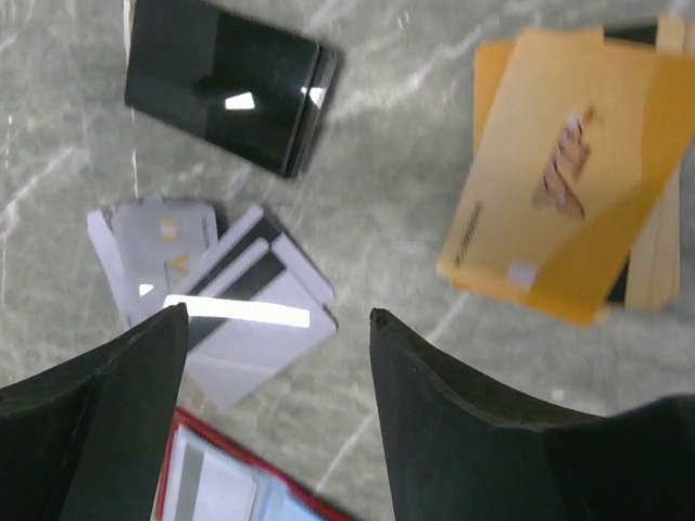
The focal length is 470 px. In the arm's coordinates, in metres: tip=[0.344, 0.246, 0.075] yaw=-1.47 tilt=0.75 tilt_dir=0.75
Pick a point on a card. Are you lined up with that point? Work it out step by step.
Card: at (613, 98)
Going straight down, the gripper lands at: (354, 263)
Gap right in the picture ≈ 0.083 m
Gap up in the picture ≈ 0.066 m
Picture right, in the arm's axes = (cos(yaw), sin(yaw)) = (cos(-1.47), sin(-1.47)) = (0.101, -0.995)
Picture up, in the arm's axes = (-sin(yaw), cos(yaw)) = (0.995, 0.101)
Move = gap right × picture right + gap up × picture up = 0.083 × (0.101, -0.995) + 0.066 × (0.995, 0.101) = (0.074, -0.076) m
Goal = tip + move = (0.344, 0.246) + (0.074, -0.076) = (0.418, 0.170) m
Distance to move = √(0.074² + (-0.076)²) = 0.106 m
Lined up (within 0.02 m)? 0.106 ≥ 0.02, so no
